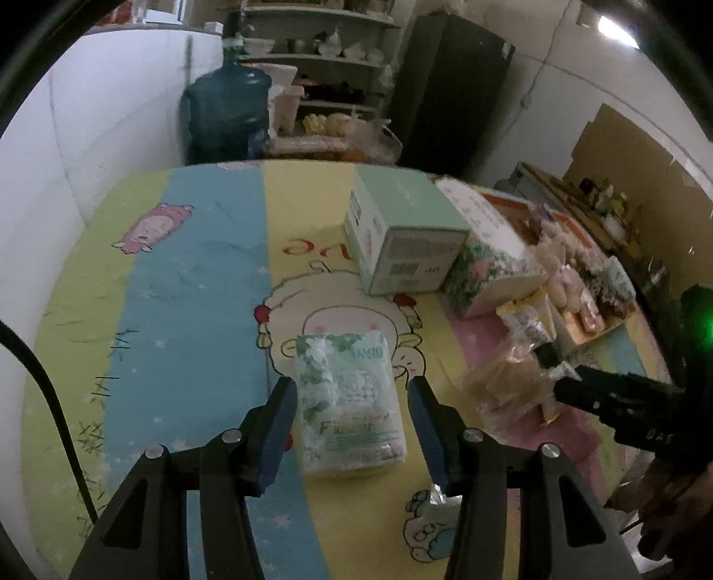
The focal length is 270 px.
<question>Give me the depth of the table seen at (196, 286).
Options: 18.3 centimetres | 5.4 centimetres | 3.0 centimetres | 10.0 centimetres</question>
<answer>18.3 centimetres</answer>
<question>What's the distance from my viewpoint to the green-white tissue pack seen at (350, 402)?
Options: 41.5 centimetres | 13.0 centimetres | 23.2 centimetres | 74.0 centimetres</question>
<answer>13.0 centimetres</answer>
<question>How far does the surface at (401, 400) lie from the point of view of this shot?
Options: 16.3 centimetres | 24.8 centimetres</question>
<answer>16.3 centimetres</answer>
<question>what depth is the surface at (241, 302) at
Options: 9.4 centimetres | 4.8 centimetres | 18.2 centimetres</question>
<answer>18.2 centimetres</answer>
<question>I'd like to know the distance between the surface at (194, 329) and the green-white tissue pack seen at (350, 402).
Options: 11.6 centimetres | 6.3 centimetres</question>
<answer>11.6 centimetres</answer>
